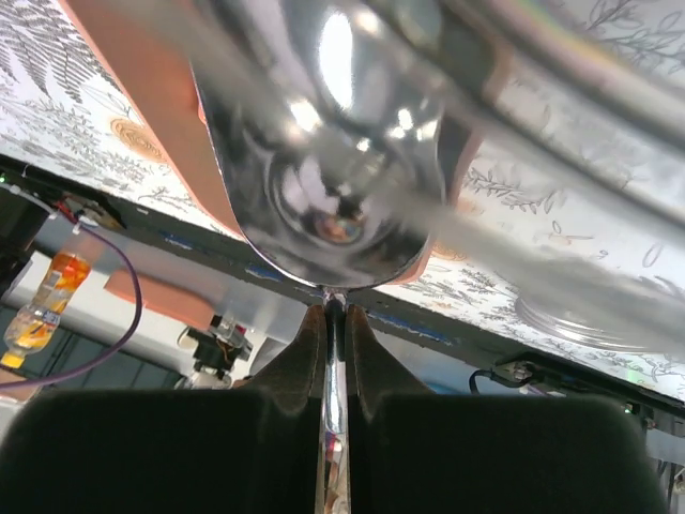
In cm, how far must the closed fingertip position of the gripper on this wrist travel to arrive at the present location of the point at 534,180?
9.1

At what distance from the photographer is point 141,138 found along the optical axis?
24.4cm

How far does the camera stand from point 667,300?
0.201 m

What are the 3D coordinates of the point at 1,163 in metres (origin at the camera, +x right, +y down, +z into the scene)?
(-0.312, -0.090, 0.379)

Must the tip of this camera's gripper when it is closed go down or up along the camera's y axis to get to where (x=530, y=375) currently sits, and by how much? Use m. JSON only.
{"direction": "down", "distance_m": 0.091}

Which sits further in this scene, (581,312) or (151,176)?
(151,176)

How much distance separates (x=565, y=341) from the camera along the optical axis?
0.302 meters

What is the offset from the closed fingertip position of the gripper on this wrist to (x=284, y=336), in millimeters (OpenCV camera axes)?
(-108, 120, 636)

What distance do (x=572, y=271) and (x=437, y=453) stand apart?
0.209 meters

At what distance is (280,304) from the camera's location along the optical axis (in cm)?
53.1

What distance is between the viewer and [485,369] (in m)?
0.463

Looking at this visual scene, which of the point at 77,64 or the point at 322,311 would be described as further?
the point at 77,64

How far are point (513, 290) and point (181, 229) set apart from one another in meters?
0.289

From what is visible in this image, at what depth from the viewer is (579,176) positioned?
150 millimetres

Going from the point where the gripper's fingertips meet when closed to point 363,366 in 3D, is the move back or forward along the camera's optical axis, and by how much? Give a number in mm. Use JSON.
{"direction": "back", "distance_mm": 60}

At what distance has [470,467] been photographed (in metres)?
0.031

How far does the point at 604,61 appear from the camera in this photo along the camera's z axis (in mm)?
109

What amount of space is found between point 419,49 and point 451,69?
0.013 meters

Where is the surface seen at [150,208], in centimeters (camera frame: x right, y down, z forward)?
(-16.9, -4.7, 36.7)

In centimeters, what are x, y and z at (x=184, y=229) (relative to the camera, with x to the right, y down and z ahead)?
(-14.5, -2.9, 38.4)

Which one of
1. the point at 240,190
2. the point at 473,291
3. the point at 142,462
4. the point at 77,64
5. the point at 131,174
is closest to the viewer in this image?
the point at 142,462

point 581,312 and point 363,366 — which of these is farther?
point 581,312

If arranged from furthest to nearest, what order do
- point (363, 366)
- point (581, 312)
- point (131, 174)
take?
1. point (131, 174)
2. point (581, 312)
3. point (363, 366)

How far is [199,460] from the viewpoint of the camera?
31 millimetres

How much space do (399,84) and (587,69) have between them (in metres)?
0.051

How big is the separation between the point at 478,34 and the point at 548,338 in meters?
0.259

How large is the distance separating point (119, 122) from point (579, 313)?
0.288 m
